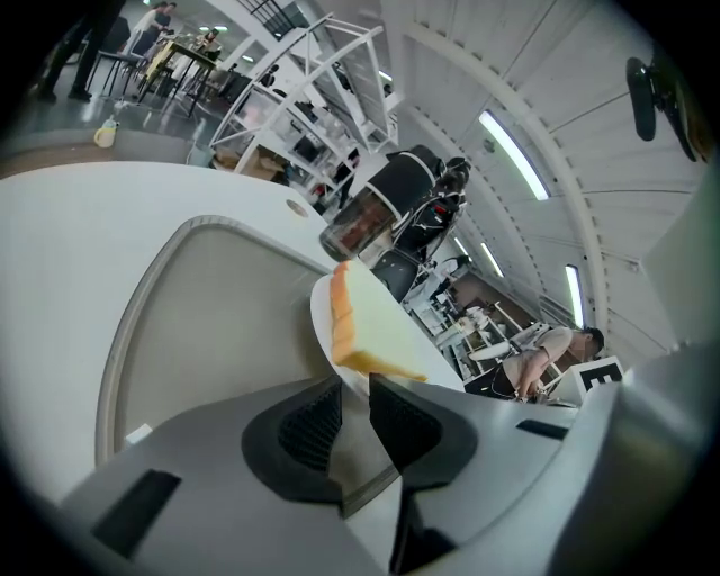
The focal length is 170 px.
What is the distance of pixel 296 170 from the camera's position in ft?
7.749

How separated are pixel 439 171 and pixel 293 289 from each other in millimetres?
286

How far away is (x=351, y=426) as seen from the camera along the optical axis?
0.120 m

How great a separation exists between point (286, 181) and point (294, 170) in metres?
0.779

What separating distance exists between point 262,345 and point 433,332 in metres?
3.885

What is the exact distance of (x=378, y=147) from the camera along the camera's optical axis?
2343mm

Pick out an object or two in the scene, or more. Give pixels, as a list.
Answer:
- bread [372,334]

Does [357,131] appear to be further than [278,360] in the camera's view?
Yes

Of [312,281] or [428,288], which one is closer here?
[312,281]

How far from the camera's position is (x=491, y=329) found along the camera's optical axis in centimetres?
358.4

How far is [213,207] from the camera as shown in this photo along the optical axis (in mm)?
149

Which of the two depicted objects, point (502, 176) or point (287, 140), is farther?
point (502, 176)

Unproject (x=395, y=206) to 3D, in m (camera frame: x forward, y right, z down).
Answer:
(0.260, 0.061, -0.135)

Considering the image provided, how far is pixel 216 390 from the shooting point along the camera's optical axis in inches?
2.81

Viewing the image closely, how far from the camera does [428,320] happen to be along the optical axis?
3.494 m

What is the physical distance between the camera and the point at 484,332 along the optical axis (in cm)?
361.4

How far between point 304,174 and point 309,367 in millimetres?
3320

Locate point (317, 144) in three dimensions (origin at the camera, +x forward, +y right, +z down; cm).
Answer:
(218.2, -64.3, -228.9)
